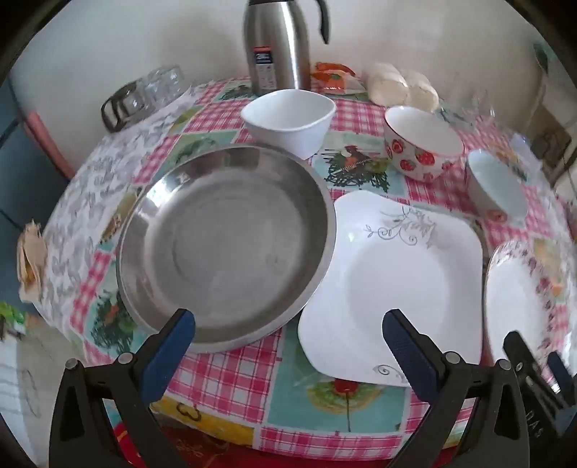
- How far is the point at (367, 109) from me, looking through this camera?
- It's roughly 31.1 cm from the lens.
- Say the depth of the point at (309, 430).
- Roughly 13.3 cm.
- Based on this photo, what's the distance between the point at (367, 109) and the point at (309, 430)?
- I'd say 44.2 cm.
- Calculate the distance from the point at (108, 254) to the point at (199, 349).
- It's about 18.3 cm.
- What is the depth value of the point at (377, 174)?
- About 24.7 cm.
